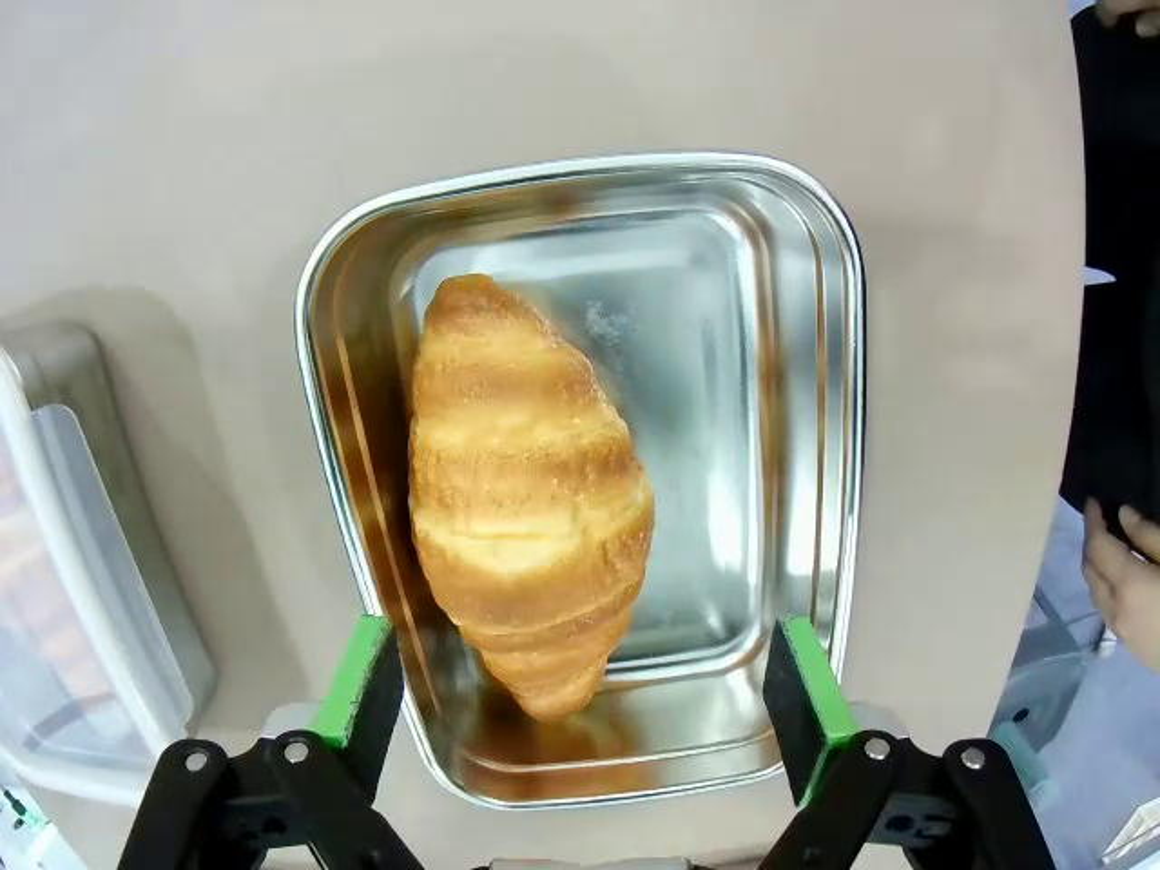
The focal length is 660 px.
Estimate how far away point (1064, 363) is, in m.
0.198
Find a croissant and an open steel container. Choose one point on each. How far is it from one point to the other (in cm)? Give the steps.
Croissant: pixel (528, 517), depth ≈ 16.1 cm
Open steel container: pixel (798, 455), depth ≈ 18.1 cm
Offset across the image ≈ 7.7 cm
Depth offset = 18.1 - 16.1 = 2.0 cm
Straight-line distance = √(offset across the image² + depth offset²) = √(7.7² + 2.0²) = 8.0 cm
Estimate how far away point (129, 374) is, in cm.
19.2
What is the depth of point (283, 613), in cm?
22.7
